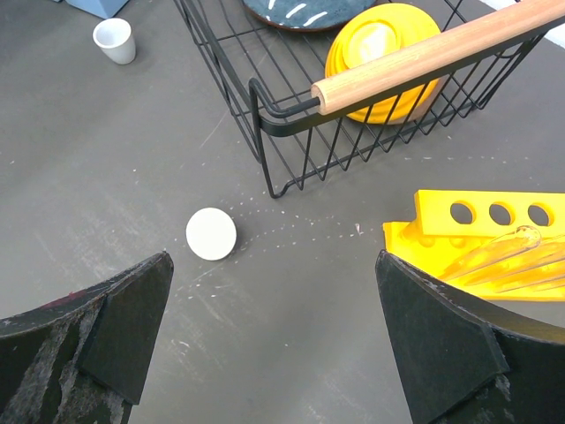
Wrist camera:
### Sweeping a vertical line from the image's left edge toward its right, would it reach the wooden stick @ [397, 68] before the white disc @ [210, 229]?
no

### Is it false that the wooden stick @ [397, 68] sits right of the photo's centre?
no

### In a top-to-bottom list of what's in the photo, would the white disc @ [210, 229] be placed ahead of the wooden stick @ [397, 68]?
no

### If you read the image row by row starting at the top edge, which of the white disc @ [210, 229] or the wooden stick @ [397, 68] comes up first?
the wooden stick

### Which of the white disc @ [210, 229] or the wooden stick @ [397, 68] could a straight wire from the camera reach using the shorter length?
the wooden stick

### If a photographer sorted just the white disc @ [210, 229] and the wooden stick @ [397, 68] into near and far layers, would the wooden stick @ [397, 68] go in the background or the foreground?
the foreground

